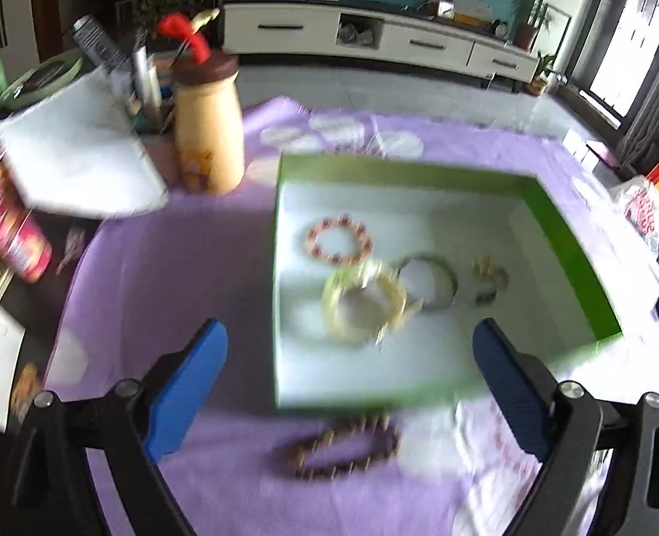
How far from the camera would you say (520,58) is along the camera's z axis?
1.579 m

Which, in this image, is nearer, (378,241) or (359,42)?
(378,241)

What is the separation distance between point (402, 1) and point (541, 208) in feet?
6.443

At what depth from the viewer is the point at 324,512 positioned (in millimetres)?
175

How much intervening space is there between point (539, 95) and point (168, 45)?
8.395ft

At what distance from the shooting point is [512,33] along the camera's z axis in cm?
163.3

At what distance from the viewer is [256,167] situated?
359mm

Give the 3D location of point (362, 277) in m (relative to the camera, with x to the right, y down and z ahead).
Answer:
(0.024, 0.007, 0.241)

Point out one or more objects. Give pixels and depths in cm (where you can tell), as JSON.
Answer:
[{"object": "brown bead bracelet", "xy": [338, 443]}, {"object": "brown lid", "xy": [207, 68], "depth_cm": 22.8}, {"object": "red can", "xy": [4, 222]}]

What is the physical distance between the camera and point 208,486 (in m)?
0.174

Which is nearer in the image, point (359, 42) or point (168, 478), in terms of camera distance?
point (168, 478)

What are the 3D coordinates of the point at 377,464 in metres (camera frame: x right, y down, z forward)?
(0.031, 0.137, 0.198)

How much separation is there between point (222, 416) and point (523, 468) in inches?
9.14

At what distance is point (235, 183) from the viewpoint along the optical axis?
332mm

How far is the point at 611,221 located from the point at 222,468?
0.619 meters

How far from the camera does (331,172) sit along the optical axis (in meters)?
0.287

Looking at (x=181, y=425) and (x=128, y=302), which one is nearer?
(x=181, y=425)

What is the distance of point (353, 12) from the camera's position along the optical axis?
4.319 ft
